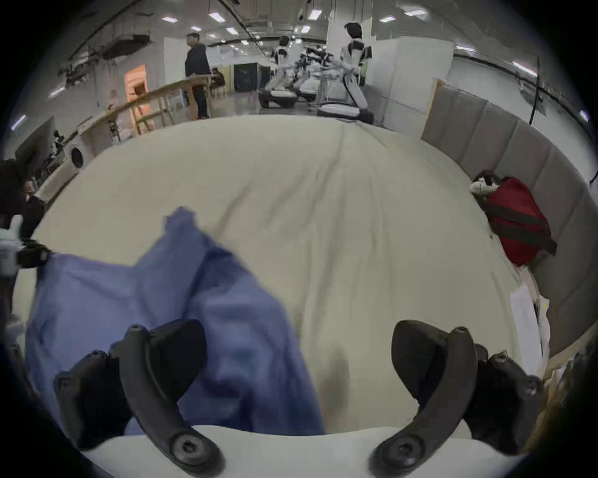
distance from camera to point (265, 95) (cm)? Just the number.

251.3

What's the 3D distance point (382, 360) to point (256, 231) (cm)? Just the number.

19.4

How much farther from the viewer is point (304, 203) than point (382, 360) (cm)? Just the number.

12.7

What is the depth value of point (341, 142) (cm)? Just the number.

45.1

